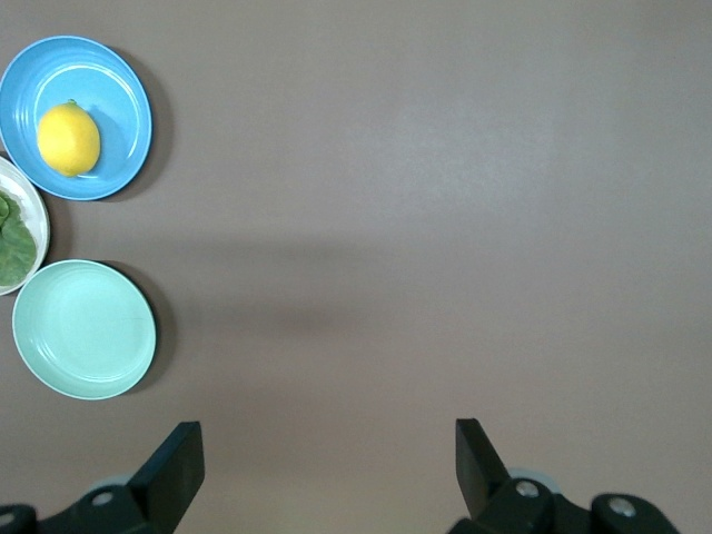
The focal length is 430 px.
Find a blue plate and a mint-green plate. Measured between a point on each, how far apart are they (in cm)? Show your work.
Blue plate: pixel (60, 69), depth ≈ 54.3 cm
Mint-green plate: pixel (82, 319), depth ≈ 60.0 cm
Difference in the image plane ≈ 32.6 cm
Depth difference = 60.0 - 54.3 = 5.7 cm
Distance = sqrt(difference in the image plane^2 + depth difference^2) = sqrt(32.6^2 + 5.7^2) = 33.1 cm
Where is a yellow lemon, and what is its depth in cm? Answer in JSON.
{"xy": [68, 132], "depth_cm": 50.5}
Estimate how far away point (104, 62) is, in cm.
53.4
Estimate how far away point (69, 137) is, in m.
0.506
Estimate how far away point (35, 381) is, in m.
0.625
